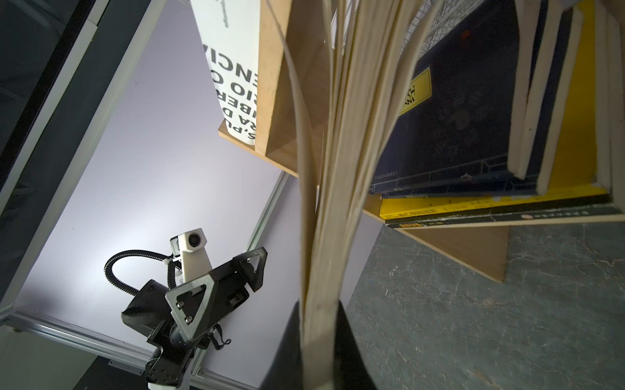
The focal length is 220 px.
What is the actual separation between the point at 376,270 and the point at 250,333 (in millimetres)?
477

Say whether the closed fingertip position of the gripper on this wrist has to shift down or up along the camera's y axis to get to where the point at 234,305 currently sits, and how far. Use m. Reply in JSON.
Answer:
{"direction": "down", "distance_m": 0.128}

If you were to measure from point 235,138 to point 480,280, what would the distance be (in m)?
0.461

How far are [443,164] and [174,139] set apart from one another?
0.779 m

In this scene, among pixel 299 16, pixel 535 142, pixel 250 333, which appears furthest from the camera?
pixel 250 333

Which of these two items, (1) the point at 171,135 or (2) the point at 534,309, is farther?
(1) the point at 171,135

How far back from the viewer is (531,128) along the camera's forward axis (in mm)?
145

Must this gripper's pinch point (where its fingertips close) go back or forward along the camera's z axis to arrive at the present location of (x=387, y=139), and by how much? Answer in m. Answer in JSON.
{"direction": "back", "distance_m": 0.028}

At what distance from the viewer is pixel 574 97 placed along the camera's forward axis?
141mm

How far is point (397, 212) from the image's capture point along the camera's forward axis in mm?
277

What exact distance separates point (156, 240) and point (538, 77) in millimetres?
890

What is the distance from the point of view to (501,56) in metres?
0.160

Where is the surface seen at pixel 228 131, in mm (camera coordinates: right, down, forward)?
(-108, -66, 271)

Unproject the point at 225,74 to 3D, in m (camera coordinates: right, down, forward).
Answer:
(-0.071, -0.083, 0.172)

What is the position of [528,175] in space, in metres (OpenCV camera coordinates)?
(0.137, -0.007, 0.141)

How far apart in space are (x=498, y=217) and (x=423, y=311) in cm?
37.8

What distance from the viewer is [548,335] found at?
281 millimetres

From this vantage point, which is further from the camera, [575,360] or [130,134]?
[130,134]

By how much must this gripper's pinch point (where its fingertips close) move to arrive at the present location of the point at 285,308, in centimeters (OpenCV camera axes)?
(-10.6, 34.7, 67.3)

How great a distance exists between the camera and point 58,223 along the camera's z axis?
0.656 m

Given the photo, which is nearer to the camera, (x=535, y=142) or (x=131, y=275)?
(x=535, y=142)

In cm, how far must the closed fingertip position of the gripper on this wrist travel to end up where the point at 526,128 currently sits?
17.2

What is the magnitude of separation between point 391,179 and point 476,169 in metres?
0.107

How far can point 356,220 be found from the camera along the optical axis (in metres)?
0.065

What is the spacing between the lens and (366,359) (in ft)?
1.845

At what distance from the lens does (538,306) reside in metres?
0.302

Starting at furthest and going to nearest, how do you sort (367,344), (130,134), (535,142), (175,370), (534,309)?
(130,134) → (367,344) → (175,370) → (534,309) → (535,142)
